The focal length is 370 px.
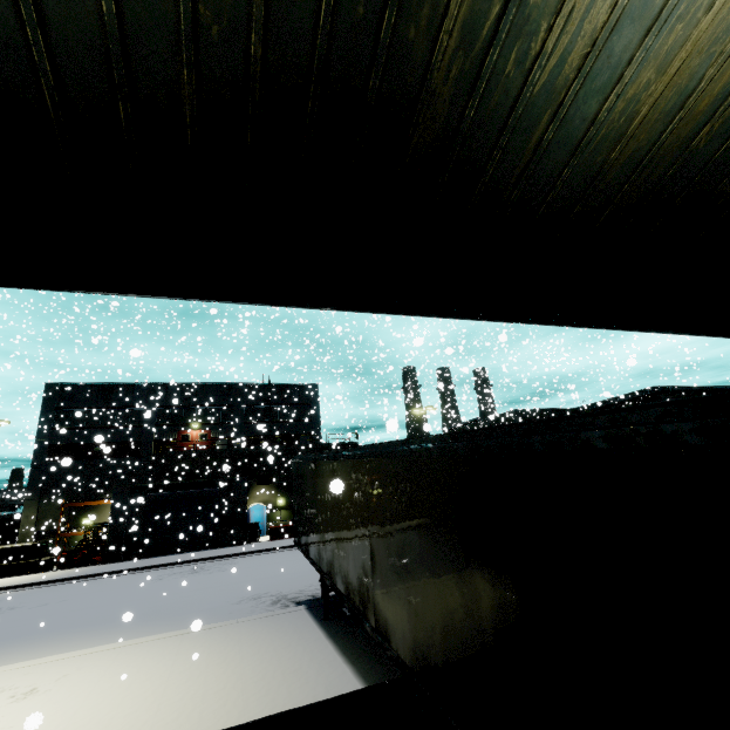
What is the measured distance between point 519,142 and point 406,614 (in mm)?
5543

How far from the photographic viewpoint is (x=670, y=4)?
3.24m

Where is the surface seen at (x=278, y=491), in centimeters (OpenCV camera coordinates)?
(-869, 1271, 3731)

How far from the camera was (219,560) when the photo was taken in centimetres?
2282

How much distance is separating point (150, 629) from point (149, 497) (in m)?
19.1

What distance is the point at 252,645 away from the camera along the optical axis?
805cm

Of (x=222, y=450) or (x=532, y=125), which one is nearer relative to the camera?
(x=532, y=125)

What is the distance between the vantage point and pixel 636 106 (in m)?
3.84

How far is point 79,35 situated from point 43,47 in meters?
0.26

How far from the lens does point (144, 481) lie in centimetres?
3377

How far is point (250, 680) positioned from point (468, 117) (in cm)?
883

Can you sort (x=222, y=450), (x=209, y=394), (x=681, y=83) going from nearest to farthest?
(x=681, y=83) → (x=222, y=450) → (x=209, y=394)

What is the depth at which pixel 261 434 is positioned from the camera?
38.6m

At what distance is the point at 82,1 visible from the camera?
99.4 inches

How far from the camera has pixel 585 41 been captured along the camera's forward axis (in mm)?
3315

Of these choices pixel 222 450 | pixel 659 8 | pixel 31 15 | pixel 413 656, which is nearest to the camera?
pixel 31 15

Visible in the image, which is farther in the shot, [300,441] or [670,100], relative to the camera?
[300,441]

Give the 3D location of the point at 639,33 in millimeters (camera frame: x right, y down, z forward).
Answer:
(2441, -2949, 3357)

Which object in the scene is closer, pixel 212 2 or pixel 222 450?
pixel 212 2

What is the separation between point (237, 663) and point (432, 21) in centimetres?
993

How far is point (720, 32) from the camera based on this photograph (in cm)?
349

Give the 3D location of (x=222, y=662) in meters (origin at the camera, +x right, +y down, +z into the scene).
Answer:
(-2.81, 5.85, 7.32)

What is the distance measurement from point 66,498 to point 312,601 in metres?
31.0
